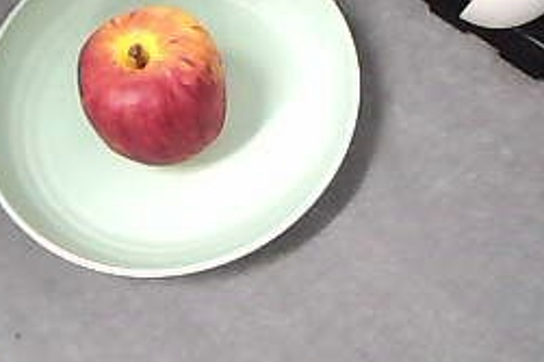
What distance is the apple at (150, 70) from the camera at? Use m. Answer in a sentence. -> The distance from the camera to the apple at (150, 70) is 0.453 m.
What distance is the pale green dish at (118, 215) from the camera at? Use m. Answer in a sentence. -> The distance from the camera to the pale green dish at (118, 215) is 0.499 m.
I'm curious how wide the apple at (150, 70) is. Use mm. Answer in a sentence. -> Edge to edge, the apple at (150, 70) spans 69 mm.
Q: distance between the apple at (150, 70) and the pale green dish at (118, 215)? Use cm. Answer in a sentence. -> Measured in 3D, the distance from the apple at (150, 70) to the pale green dish at (118, 215) is 8.2 cm.
